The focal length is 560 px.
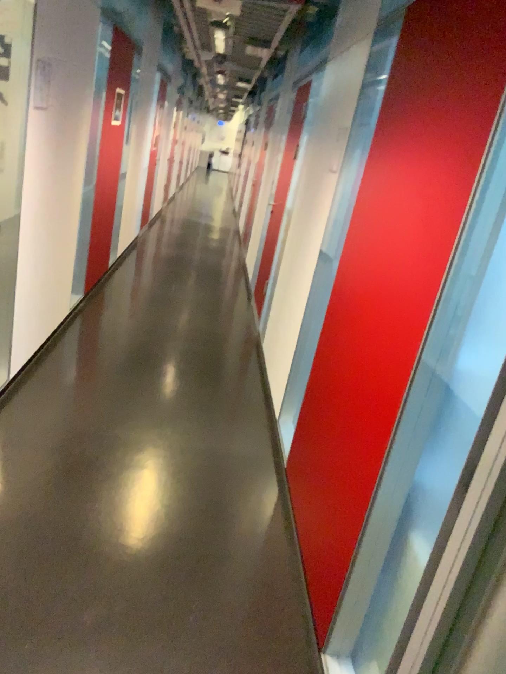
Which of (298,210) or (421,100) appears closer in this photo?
(421,100)

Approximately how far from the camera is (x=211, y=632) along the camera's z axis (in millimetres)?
1858

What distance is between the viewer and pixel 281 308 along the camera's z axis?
133 inches

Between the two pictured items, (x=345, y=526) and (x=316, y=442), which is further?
(x=316, y=442)

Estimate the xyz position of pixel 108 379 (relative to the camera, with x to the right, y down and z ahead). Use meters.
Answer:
(-0.91, 0.31, 3.50)

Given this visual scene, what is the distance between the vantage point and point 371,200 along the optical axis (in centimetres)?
208

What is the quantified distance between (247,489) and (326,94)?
2213mm

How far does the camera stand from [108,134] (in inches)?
182

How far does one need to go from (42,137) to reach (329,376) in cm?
199

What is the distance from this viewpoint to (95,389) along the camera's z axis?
3324 mm

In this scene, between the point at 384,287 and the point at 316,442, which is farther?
the point at 316,442

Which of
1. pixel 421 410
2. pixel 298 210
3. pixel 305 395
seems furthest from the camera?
pixel 298 210

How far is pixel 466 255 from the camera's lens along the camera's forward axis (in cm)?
134

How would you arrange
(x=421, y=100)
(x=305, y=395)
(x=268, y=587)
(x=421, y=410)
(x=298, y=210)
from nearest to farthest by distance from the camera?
(x=421, y=410)
(x=421, y=100)
(x=268, y=587)
(x=305, y=395)
(x=298, y=210)

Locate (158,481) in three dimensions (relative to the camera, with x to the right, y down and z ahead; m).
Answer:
(-0.44, 0.71, 2.59)

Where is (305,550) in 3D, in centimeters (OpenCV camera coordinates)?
(20, 83, 209)

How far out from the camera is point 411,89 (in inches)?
71.9

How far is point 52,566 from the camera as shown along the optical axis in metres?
1.98

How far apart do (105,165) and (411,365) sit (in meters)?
3.98

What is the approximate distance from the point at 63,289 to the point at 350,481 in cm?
295

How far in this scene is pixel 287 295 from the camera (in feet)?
11.1

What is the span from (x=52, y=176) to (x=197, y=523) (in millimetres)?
2165

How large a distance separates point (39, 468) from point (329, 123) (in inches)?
88.7
